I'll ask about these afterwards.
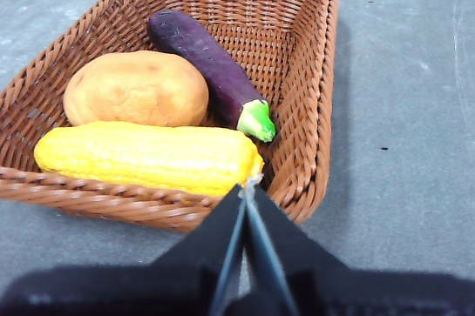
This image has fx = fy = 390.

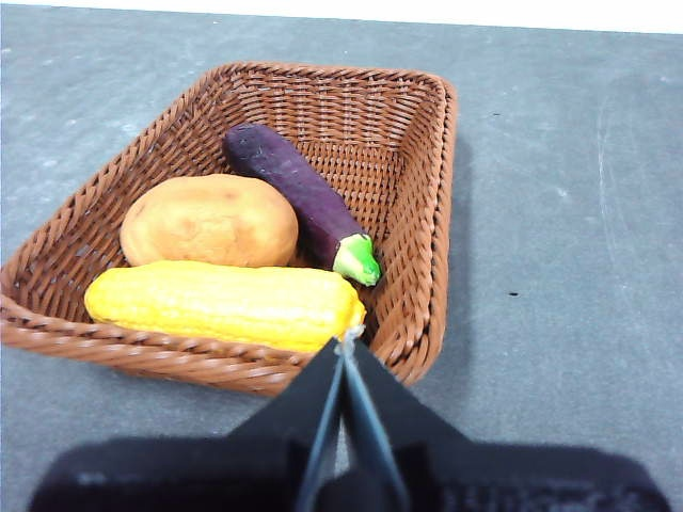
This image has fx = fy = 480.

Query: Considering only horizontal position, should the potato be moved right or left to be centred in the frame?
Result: Right.
